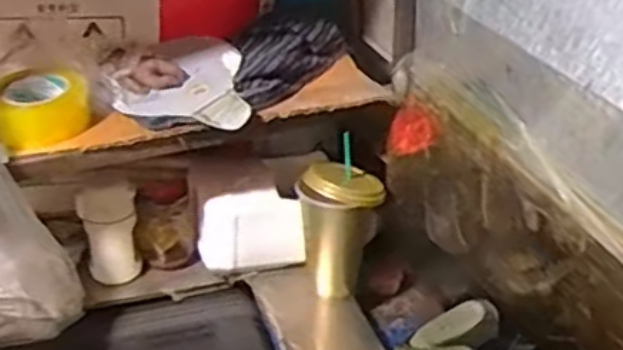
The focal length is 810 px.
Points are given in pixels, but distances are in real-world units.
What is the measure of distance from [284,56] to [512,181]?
37.9 centimetres

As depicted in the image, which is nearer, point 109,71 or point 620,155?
point 620,155

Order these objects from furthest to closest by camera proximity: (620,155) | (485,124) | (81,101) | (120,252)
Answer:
(120,252) → (81,101) → (485,124) → (620,155)

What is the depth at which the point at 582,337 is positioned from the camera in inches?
39.19

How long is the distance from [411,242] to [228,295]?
0.28 m

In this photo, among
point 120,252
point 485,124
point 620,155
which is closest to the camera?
point 620,155

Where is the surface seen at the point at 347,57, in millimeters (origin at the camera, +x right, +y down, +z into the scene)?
(51, -169, 1165)

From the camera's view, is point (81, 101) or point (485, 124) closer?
point (485, 124)

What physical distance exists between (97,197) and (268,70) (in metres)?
0.30

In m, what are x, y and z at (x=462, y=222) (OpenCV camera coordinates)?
(0.192, 0.061, 1.027)

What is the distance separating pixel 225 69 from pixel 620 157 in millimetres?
537

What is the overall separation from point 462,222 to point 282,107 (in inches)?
10.78

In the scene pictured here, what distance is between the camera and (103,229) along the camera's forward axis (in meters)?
1.13

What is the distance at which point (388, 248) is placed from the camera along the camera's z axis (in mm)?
1186

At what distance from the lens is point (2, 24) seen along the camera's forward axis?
3.504ft

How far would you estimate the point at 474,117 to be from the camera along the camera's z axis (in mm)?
984

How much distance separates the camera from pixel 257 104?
1030mm

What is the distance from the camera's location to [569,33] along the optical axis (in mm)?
756

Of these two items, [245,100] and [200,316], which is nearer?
[245,100]

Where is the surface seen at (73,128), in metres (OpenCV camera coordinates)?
(-0.299, -0.058, 1.014)

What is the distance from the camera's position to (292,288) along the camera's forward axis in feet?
3.79

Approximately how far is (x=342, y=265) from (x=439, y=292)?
0.606 ft

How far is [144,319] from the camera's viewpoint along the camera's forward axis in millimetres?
1109
